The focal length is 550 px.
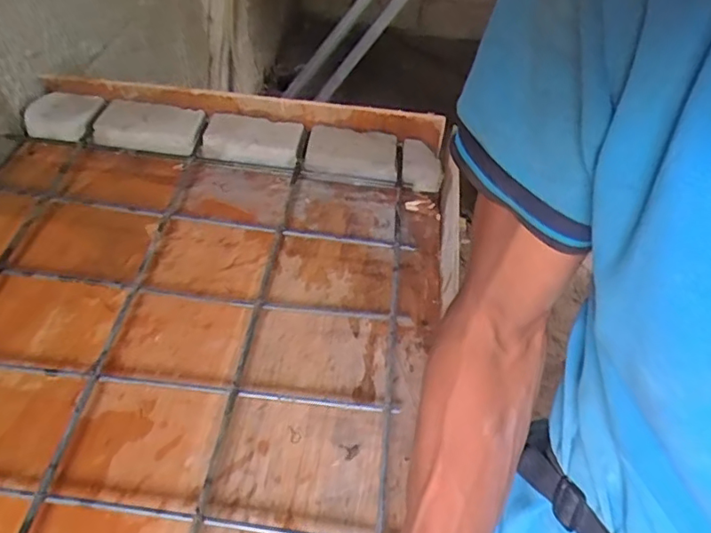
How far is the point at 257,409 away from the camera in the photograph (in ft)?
1.811

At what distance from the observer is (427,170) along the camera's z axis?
0.787m

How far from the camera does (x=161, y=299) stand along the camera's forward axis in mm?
616

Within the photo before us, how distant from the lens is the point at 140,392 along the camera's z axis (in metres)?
0.554

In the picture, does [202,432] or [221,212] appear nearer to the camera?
[202,432]

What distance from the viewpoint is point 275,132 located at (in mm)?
815

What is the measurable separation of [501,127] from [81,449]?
473 mm

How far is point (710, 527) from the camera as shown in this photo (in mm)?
235

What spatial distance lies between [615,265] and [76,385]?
1.724 ft

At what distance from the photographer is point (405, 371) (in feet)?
1.943

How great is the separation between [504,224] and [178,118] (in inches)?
26.06

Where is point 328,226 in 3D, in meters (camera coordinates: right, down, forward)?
(-0.036, -0.053, 0.739)

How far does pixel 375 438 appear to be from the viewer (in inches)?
21.24

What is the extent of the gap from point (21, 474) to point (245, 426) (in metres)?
0.199

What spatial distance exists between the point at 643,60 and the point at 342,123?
0.657 m

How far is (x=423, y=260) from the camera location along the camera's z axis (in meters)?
0.703

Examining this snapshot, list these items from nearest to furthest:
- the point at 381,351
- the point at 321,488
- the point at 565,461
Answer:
the point at 565,461 < the point at 321,488 < the point at 381,351

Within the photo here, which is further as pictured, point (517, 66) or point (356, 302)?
point (356, 302)

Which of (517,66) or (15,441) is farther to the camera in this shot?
(15,441)

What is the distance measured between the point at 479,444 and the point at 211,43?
1.683m

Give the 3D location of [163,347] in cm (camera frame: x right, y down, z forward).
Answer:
(-20.6, 8.7, 59.4)

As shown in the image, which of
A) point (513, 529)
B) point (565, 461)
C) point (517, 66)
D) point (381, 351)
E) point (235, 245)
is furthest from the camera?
point (235, 245)

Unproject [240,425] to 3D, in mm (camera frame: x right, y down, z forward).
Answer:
(-112, 155, 540)
